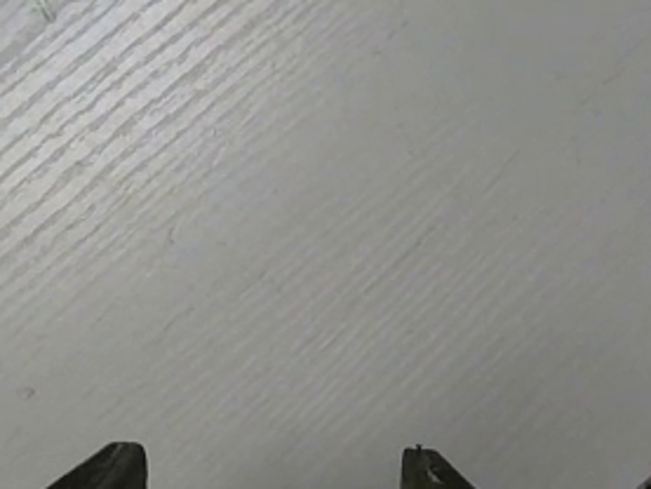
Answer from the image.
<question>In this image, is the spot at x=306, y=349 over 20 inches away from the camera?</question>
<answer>nope</answer>
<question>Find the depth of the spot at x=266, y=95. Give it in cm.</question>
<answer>About 24.9 centimetres from the camera.</answer>
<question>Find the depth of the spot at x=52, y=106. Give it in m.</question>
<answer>The camera is 0.243 metres from the spot at x=52, y=106.</answer>
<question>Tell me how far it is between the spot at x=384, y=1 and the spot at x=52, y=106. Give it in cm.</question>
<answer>Best guess: 9.1 centimetres.</answer>
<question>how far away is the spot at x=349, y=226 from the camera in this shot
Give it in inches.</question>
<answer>It's 9.8 inches away.</answer>
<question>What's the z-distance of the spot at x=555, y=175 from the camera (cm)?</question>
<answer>Estimated at 25.7 centimetres.</answer>
